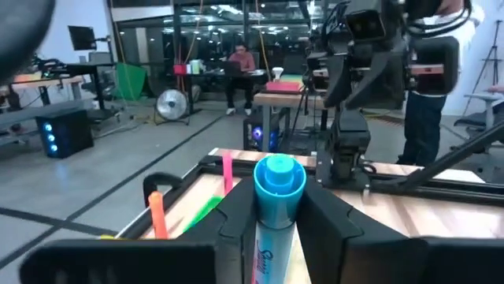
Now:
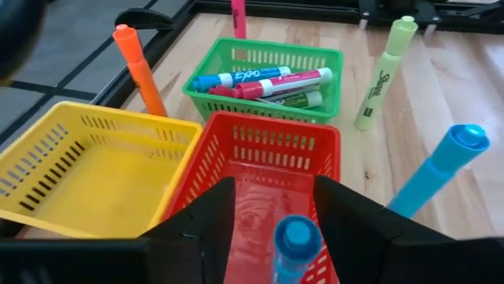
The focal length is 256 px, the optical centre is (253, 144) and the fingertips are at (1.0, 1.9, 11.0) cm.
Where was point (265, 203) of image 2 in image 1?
out of view
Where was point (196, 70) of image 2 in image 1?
[195, 217]
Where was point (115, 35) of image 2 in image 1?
[151, 200]
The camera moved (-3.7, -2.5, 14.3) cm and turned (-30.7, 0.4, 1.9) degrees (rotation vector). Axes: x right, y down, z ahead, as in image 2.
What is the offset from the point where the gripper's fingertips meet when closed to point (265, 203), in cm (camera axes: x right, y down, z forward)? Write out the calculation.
Same point in image 1: out of view, so can't triangulate
Estimated depth ≈ 23.3 cm
Right of the camera = (x - centre x) · depth / focal length = (265 - 253) · 23.3 / 256 = 1.1 cm
Down from the camera = (y - centre y) · depth / focal length = (203 - 144) · 23.3 / 256 = 5.4 cm
Offset = (right, down, depth) - fingertips = (1.1, 5.4, 23.3) - (1.0, 1.9, 11.0) = (0.1, 3.5, 12.3) cm
Is that point where the fingertips would close? no
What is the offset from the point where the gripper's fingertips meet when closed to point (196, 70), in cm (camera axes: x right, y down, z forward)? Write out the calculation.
Same point in image 1: (195, 217)
Lens distortion: small
Without the rotation = (195, 217) rotated by (30.7, -0.4, -1.9) degrees = (194, 78)
Disparity in y = 78 - 70 = 8 px, too small to triangulate
Estimated depth ≈ 27.2 cm
Right of the camera = (x - centre x) · depth / focal length = (196 - 253) · 27.2 / 256 = -6.1 cm
Down from the camera = (y - centre y) · depth / focal length = (70 - 144) · 27.2 / 256 = -7.9 cm
Offset = (right, down, depth) - fingertips = (-6.1, -7.9, 27.2) - (1.0, 1.9, 11.0) = (-7.1, -9.8, 16.2) cm
Is that point where the fingertips would close? no
